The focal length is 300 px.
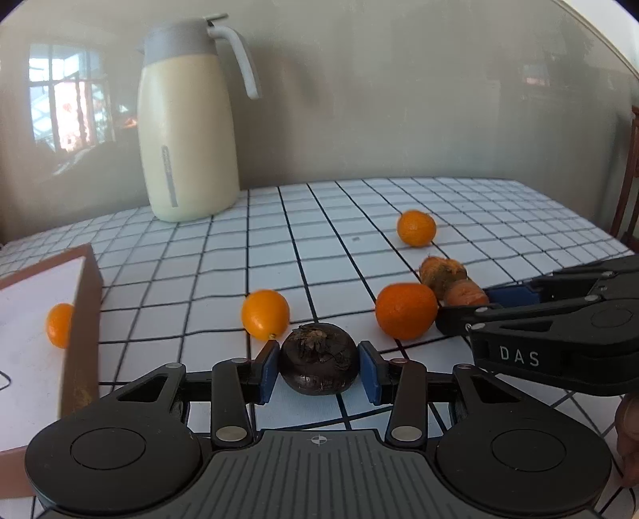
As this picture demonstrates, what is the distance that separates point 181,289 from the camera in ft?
0.798

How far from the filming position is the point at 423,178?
51.4cm

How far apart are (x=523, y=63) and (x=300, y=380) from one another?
772 millimetres

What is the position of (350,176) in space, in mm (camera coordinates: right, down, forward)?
(57, -182, 524)

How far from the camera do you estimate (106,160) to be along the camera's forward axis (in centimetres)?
40.8

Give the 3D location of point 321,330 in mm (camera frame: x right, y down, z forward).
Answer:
(1, 26, 143)

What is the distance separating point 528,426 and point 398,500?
4.0 centimetres

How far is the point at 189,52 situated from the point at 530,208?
1.818ft

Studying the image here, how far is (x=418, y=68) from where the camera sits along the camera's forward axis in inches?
16.89

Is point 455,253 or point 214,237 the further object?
point 214,237

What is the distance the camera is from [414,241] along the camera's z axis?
0.933ft

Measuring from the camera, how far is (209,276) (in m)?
0.258

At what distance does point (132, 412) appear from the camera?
0.199 ft

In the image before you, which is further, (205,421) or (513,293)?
(513,293)

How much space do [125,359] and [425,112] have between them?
58.4 centimetres

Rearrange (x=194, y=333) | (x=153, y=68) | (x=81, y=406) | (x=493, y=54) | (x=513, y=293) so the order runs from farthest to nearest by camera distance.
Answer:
1. (x=493, y=54)
2. (x=153, y=68)
3. (x=194, y=333)
4. (x=513, y=293)
5. (x=81, y=406)

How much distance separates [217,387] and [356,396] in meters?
0.095

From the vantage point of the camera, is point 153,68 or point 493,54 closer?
point 153,68

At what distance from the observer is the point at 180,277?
25.7cm

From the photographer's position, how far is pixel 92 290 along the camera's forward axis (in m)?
0.204

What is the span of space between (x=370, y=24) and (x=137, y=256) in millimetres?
511

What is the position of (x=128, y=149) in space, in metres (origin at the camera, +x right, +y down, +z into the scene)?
(-0.333, -0.222, 0.410)

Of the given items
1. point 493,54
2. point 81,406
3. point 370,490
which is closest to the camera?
point 370,490
